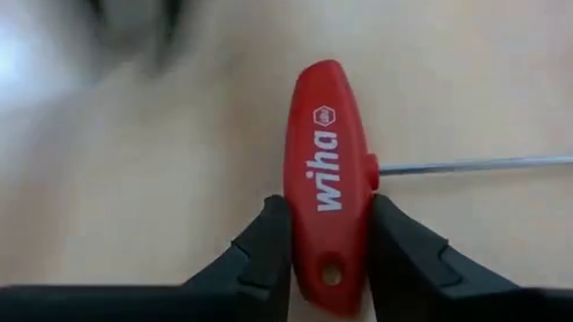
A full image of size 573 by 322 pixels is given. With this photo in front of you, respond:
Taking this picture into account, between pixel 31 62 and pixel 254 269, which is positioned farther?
pixel 31 62

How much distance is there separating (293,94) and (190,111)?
0.135 feet

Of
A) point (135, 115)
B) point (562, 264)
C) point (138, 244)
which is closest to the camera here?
point (562, 264)

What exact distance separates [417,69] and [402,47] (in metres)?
0.011

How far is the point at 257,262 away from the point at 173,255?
56mm

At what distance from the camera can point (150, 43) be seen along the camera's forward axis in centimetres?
15.6

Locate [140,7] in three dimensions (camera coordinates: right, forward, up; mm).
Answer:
(-66, 166, 69)

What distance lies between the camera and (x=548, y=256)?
9.1 cm

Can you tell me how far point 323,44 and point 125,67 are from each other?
83 millimetres

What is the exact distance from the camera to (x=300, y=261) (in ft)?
0.313

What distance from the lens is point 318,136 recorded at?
107 mm

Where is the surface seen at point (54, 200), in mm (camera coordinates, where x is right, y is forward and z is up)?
(-83, 134, -14)

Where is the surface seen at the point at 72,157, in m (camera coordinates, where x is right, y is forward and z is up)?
(-0.081, 0.141, 0.001)

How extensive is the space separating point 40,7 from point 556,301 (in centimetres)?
23.1

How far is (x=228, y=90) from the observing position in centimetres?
13.5

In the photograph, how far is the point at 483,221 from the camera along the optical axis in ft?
0.321

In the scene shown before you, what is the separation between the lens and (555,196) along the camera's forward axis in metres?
0.096

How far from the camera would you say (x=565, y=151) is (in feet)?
0.327

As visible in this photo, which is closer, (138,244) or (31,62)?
(138,244)

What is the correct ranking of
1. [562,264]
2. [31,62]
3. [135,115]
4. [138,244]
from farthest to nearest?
[31,62] → [135,115] → [138,244] → [562,264]

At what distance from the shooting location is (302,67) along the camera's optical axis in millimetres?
132

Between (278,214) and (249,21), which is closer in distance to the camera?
(278,214)

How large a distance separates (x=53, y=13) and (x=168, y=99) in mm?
95
